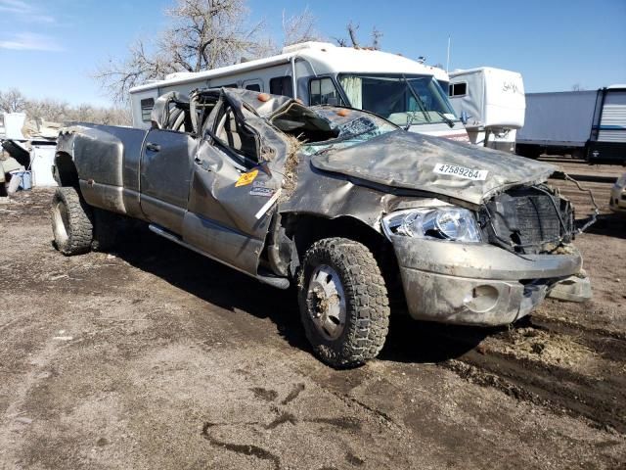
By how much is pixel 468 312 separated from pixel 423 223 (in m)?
0.59

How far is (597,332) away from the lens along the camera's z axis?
13.7ft

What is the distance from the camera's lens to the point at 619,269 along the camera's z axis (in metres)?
6.18

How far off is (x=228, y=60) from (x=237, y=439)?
25634mm

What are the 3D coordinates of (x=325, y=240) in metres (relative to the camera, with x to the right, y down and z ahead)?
(0.08, 0.04, 3.63)

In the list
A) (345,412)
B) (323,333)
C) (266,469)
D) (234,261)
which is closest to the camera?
(266,469)

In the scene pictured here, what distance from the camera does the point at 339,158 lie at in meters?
3.72

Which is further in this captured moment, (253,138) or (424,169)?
(253,138)

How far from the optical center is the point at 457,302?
3113 mm

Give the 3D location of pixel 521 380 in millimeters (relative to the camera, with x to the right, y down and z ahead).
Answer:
(1349, 938, 3422)

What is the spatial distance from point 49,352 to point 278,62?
7.09 metres

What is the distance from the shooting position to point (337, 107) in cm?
532

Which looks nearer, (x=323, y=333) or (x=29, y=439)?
(x=29, y=439)

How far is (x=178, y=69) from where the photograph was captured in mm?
26250

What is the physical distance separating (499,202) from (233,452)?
2152 mm

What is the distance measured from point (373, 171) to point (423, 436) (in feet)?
5.28

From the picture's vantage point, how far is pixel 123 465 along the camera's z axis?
2.58 m

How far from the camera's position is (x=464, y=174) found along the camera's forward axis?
131 inches

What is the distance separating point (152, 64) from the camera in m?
26.7

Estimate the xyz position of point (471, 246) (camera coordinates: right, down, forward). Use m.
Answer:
(0.93, 0.07, 3.10)

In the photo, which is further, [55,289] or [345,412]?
[55,289]

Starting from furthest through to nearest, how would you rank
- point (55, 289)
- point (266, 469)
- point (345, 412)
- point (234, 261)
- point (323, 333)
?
1. point (55, 289)
2. point (234, 261)
3. point (323, 333)
4. point (345, 412)
5. point (266, 469)

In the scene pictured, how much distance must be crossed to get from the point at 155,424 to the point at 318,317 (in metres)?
1.24
